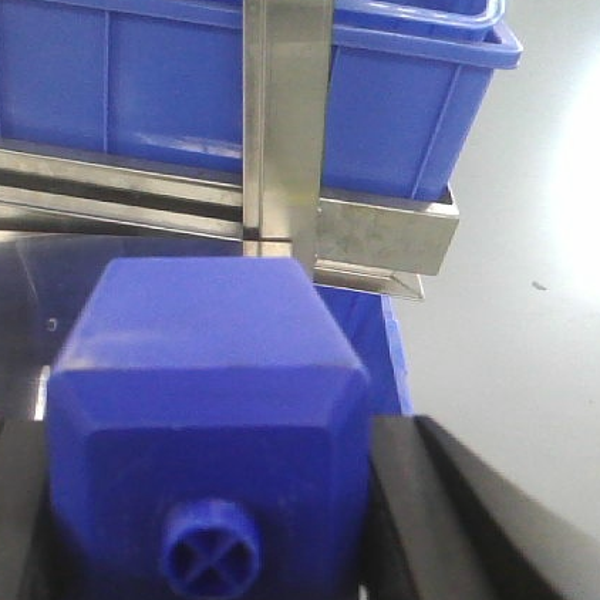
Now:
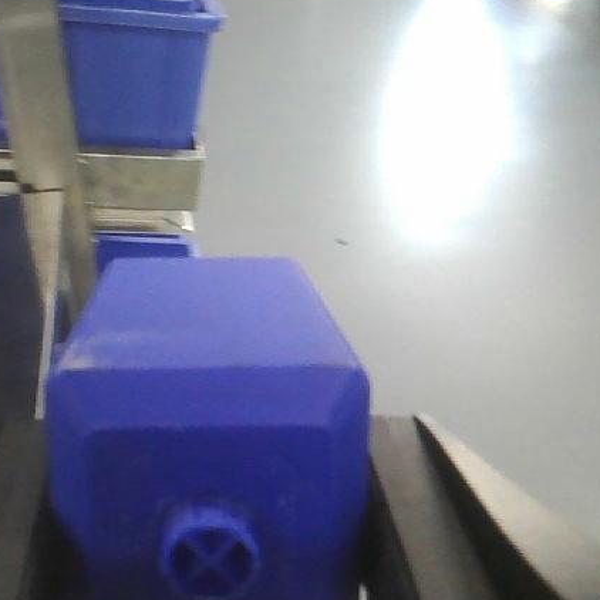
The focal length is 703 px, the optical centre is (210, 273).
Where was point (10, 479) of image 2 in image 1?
on the gripper
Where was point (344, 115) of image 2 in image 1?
[553, 139]
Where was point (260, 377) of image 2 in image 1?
moved
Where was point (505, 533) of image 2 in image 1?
on the gripper
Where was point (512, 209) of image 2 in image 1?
out of view
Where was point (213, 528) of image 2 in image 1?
moved
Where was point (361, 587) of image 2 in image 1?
on the gripper
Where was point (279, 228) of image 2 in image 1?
[468, 262]
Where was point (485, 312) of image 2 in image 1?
out of view
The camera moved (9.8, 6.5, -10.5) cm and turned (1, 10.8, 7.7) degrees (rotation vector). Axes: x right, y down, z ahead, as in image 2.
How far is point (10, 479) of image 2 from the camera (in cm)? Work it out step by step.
In image 1: it moves with the camera, so can't triangulate
Estimated depth ≈ 9.2 cm
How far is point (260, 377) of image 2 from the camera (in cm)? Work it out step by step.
In image 1: it moved, so can't triangulate
Estimated depth ≈ 8.3 cm
